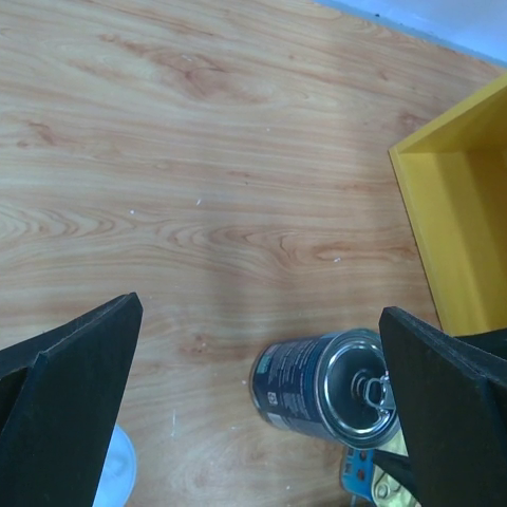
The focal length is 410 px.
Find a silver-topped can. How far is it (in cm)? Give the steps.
Pixel: (316, 386)
Edges: (312, 337), (330, 440)
Apparent span = sqrt((330 - 312)**2 + (440 - 337)**2) = 105 px
True span ~ 7.4 cm
Depth = focal length * true span / apparent span = 410 * 7.4 / 105 = 28.9 cm
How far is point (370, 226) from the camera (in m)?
0.491
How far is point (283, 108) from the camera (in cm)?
47.5
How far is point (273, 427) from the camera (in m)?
0.379
